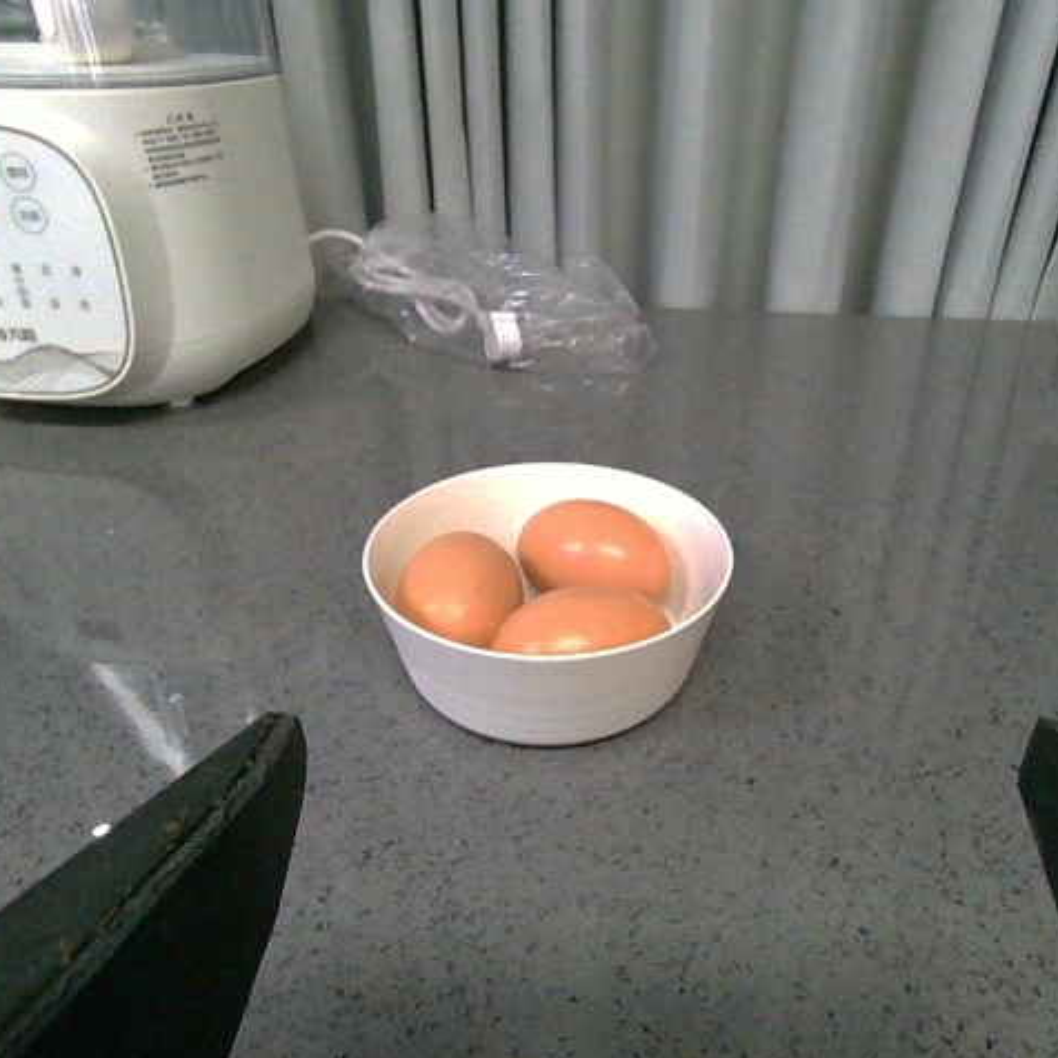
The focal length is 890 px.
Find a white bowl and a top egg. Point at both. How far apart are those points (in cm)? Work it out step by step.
White bowl: at (498, 694), depth ≈ 25.0 cm
Top egg: at (579, 543), depth ≈ 30.4 cm
Gap across the image ≈ 4.8 cm
Depth gap = 30.4 - 25.0 = 5.4 cm
Straight-line distance = √(gap across the image² + depth gap²) = √(4.8² + 5.4²) = 7.2 cm
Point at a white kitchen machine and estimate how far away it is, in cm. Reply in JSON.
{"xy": [83, 221], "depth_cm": 41.0}
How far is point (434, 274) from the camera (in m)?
0.607
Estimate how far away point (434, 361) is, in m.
0.576
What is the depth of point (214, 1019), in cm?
8.2
